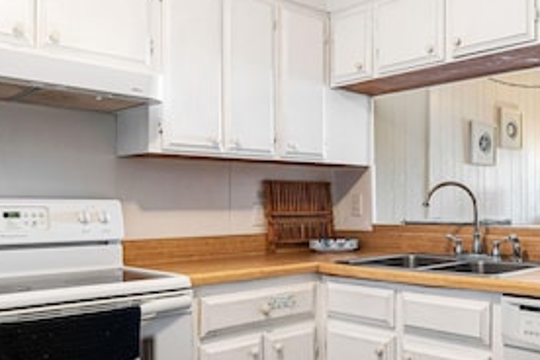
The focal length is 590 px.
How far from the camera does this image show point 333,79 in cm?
293

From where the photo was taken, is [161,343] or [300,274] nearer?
[161,343]

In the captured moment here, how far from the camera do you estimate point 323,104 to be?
9.56 ft

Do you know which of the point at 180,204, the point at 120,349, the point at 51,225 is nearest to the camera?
the point at 120,349

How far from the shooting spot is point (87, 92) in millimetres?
2249

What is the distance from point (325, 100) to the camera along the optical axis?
2921 millimetres

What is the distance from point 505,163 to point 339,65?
129cm

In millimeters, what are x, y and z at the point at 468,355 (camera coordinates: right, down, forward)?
(668, 595, 1870)

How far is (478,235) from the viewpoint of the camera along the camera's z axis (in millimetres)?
2535

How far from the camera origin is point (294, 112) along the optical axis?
2.82m

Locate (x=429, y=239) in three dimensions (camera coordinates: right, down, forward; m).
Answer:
(0.78, 0.29, 2.77)

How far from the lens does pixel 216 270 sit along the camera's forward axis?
2.28 metres

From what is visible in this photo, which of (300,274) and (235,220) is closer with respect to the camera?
(300,274)

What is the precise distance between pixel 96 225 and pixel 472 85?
2.15 metres

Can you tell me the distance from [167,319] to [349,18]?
5.39 ft

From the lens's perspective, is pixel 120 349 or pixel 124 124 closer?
pixel 120 349

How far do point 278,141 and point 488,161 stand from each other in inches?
54.6

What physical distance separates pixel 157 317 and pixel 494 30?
1.58 meters

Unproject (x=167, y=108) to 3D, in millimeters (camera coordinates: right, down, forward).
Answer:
(-370, -268, 2476)

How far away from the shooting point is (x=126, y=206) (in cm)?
270

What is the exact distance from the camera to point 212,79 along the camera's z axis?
8.54ft

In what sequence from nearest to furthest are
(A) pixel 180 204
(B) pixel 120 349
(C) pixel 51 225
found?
(B) pixel 120 349 → (C) pixel 51 225 → (A) pixel 180 204

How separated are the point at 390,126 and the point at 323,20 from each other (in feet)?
2.07
